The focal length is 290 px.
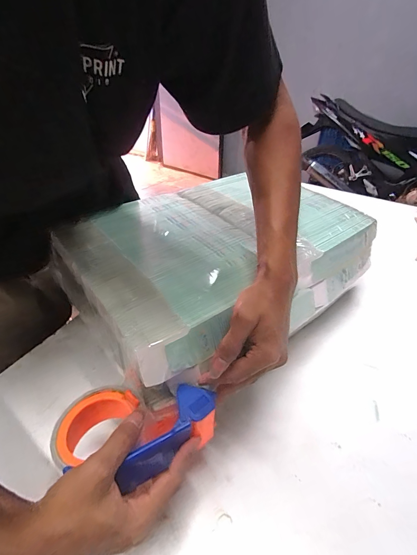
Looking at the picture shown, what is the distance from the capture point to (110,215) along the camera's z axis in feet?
1.633

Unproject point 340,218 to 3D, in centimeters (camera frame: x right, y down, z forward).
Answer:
(23.8, -10.9, 51.4)

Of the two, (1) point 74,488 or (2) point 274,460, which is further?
(2) point 274,460

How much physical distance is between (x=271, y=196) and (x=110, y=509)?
0.330 metres

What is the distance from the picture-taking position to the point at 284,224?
340 millimetres

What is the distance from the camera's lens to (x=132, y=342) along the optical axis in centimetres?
30.5

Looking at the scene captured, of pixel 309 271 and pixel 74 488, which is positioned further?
pixel 309 271

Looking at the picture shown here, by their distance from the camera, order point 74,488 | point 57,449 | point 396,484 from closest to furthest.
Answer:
point 74,488 → point 57,449 → point 396,484

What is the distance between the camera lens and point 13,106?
1.358 ft

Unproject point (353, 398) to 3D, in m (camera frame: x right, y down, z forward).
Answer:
(0.214, 0.176, 0.444)

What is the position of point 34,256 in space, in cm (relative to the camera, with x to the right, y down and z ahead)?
(-27.0, -3.6, 46.5)

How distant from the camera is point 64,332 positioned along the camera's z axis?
0.525 metres

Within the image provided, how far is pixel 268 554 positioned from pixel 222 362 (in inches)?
7.82

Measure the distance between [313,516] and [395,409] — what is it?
0.186m

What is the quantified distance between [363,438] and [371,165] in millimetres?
2062

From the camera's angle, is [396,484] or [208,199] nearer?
[396,484]

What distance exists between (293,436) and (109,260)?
0.336m

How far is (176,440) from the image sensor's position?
0.307 metres

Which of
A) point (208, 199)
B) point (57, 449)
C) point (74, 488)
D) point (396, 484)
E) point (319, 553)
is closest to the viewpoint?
point (74, 488)

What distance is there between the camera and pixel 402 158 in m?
1.832

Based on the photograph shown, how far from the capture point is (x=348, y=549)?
323 mm

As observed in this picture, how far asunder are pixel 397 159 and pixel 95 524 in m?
2.263

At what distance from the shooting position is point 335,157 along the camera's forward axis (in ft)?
6.815
